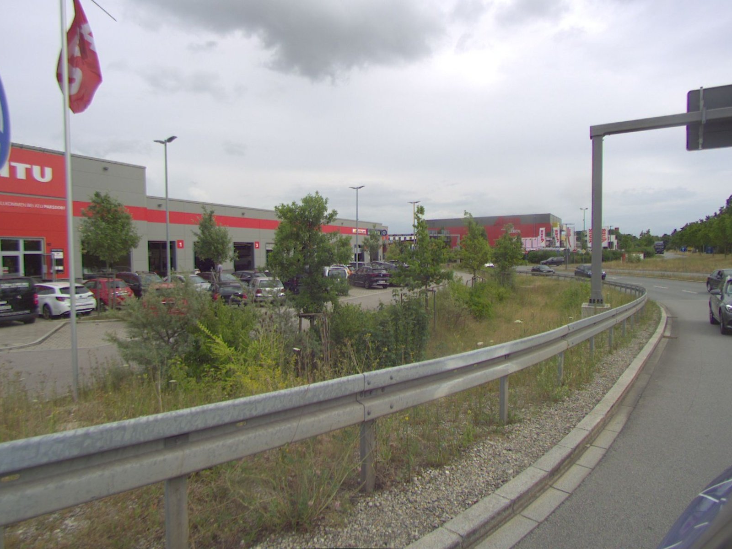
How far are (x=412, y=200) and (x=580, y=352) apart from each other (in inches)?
1692

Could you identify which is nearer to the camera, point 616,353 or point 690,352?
point 616,353

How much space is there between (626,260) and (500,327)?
208ft

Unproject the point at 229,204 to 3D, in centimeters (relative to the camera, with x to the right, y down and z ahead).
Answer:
(-1344, -668, 4417)

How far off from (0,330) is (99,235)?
15.4 feet

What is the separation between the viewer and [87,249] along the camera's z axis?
60.6ft

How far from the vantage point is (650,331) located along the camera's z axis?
11.3m

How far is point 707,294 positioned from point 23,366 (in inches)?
1311

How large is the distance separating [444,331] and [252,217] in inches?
1212

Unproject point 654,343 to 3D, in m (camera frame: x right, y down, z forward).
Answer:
(5.82, 1.34, 9.44)

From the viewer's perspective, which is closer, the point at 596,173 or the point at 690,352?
the point at 690,352

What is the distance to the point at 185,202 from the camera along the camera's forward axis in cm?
3929

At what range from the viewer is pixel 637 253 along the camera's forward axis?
79.5 m

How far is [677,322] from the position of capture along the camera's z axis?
14044mm

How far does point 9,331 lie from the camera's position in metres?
15.5

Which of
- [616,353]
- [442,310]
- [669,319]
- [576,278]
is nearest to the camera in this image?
[616,353]

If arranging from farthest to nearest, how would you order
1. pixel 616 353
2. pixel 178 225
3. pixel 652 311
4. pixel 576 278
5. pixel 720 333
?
pixel 576 278 > pixel 178 225 > pixel 652 311 > pixel 720 333 > pixel 616 353

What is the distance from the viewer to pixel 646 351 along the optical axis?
332 inches

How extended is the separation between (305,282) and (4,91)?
1142cm

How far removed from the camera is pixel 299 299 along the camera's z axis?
13.4 m

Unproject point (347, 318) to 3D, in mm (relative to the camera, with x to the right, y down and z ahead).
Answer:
(-575, 1299, 13921)

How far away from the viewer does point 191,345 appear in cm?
868
